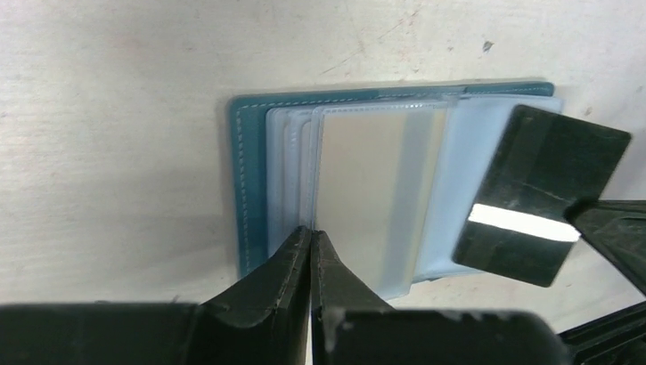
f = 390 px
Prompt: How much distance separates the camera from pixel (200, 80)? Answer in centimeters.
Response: 12.5

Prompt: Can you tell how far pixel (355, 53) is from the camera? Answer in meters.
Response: 0.144

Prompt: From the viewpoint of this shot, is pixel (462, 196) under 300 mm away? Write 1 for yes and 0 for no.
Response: 1

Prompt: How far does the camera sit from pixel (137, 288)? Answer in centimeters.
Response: 14.5

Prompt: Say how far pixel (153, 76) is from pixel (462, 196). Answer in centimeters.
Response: 14.1

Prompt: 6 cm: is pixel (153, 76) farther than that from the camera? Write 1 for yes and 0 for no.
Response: 1

